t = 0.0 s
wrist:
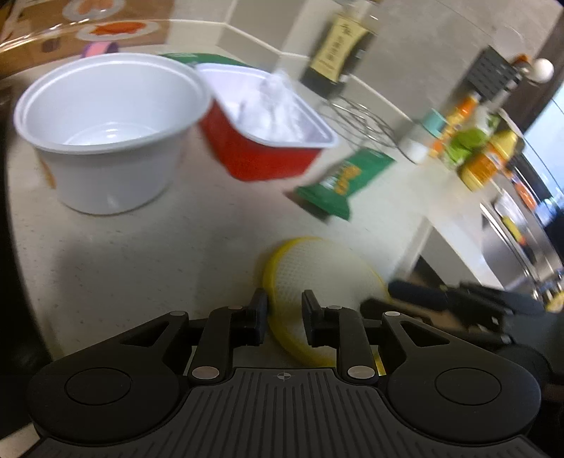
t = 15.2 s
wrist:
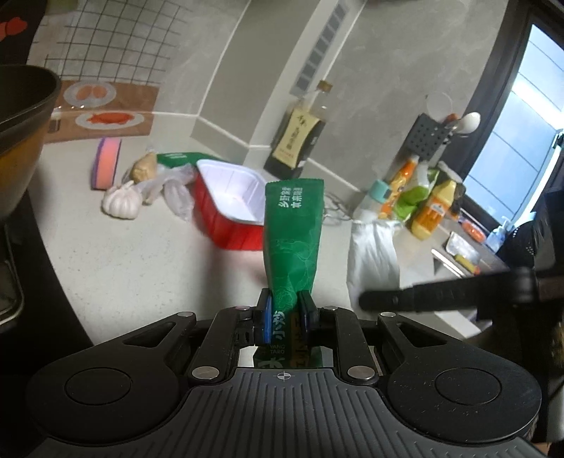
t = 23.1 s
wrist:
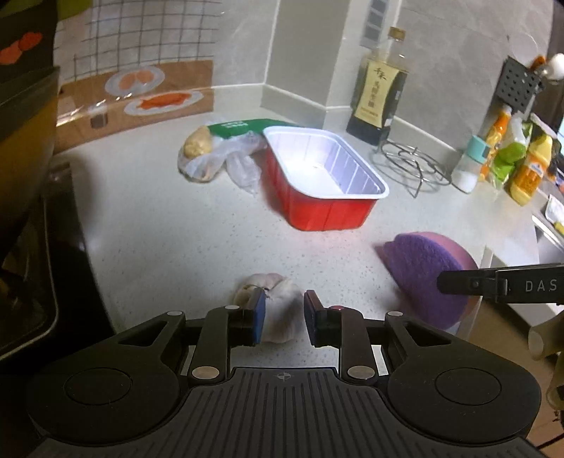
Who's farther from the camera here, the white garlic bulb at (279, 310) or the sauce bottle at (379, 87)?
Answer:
sauce bottle
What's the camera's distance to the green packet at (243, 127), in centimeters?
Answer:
34.3
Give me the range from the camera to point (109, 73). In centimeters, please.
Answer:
31.1
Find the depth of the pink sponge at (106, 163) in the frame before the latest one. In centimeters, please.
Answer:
27.9
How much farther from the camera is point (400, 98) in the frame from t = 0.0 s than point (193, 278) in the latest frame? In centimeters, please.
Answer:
27.4
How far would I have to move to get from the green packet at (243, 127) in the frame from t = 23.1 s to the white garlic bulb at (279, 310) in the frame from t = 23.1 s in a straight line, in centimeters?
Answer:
27.2
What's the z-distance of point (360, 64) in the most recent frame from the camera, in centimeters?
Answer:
44.6
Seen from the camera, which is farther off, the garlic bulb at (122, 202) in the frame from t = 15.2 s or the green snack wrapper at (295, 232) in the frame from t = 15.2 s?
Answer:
garlic bulb
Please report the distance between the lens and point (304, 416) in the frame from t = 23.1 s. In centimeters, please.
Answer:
4.6
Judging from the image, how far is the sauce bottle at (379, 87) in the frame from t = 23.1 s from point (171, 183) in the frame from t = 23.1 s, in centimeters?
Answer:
41.6
